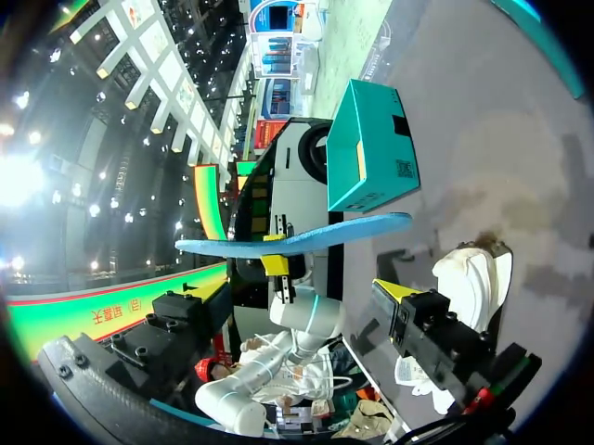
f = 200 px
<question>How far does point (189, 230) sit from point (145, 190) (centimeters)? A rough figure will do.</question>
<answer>225 cm</answer>
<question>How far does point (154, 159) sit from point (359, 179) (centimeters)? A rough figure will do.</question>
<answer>645 cm</answer>
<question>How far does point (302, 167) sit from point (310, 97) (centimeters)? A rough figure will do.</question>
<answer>438 cm</answer>
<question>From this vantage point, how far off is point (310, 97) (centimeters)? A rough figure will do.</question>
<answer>576 cm</answer>
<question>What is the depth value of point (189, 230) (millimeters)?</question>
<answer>6225 mm</answer>
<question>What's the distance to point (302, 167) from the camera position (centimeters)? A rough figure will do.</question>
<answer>279 cm</answer>
